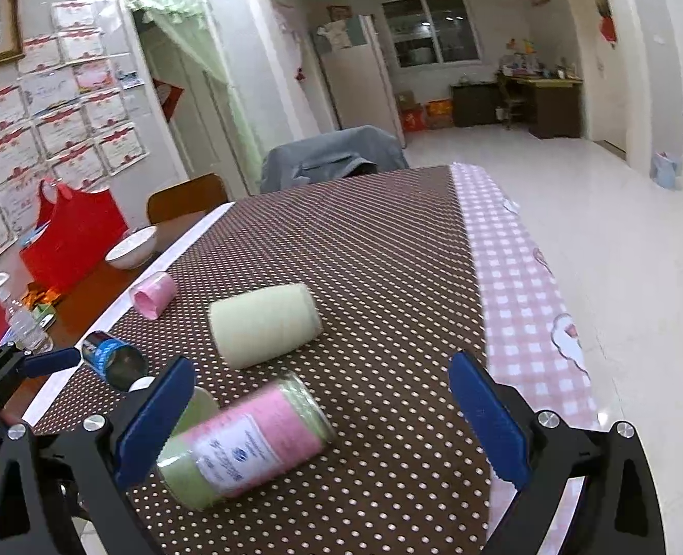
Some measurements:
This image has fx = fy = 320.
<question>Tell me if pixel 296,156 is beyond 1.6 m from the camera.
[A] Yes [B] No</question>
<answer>B</answer>
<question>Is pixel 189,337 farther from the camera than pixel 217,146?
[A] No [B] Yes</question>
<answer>A</answer>
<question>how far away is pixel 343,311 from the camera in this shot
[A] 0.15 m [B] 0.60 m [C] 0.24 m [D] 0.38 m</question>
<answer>D</answer>
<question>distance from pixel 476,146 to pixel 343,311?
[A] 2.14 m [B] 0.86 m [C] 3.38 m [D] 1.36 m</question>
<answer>C</answer>
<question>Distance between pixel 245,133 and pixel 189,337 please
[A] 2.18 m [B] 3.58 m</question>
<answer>A</answer>
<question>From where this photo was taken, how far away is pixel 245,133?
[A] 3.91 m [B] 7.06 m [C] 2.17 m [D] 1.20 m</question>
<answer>C</answer>
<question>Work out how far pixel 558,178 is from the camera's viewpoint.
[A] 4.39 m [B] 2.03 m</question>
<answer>B</answer>
